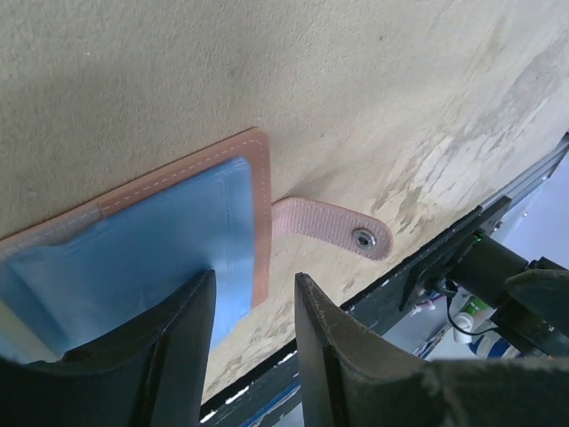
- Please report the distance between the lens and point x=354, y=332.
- 3.5 inches.
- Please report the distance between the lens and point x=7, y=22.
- 2.7 inches.
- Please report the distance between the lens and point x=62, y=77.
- 3.2 inches.
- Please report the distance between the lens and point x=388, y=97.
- 6.8 inches.
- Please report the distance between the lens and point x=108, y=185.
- 4.1 inches.
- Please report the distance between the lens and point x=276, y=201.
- 6.3 inches.
